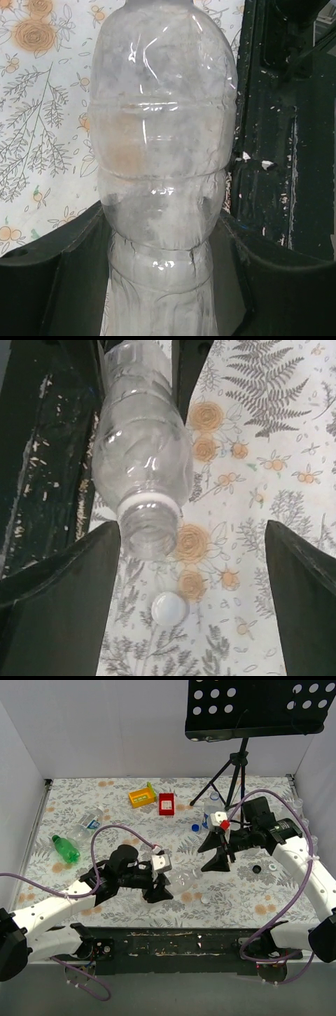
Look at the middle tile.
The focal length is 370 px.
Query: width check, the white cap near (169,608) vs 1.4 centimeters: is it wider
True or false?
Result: True
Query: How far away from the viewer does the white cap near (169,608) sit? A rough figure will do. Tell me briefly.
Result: The white cap near (169,608) sits 36 centimeters from the camera.
